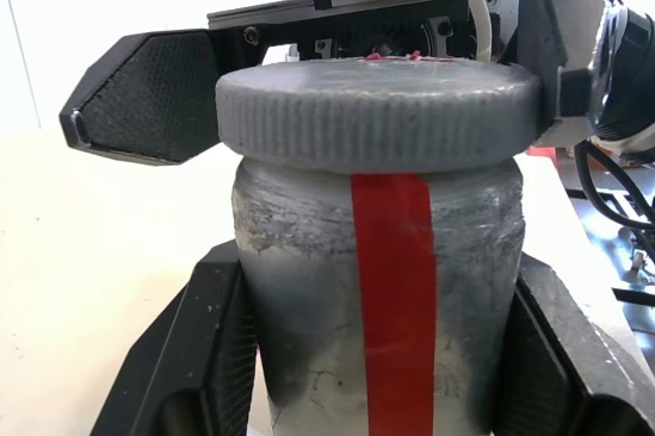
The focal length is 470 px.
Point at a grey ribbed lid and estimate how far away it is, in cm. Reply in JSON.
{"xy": [354, 117], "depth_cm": 5.6}
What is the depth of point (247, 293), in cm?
7.8
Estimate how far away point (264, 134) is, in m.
0.061
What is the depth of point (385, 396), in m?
0.069
